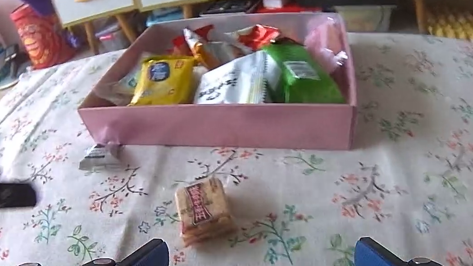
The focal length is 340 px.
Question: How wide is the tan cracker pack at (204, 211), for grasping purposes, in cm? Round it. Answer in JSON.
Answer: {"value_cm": 3}

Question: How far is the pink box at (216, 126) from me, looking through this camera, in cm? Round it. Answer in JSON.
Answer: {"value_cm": 27}

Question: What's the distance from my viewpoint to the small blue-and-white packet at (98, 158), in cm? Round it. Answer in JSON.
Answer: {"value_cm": 28}

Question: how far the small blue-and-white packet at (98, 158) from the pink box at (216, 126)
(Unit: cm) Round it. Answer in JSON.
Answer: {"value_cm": 11}

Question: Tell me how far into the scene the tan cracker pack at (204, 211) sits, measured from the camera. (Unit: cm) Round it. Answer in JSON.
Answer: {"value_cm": 22}

